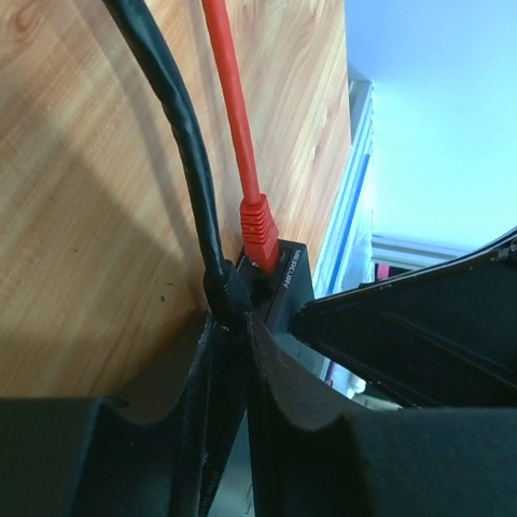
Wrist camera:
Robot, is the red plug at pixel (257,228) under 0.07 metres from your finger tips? yes
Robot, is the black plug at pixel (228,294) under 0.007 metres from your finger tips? no
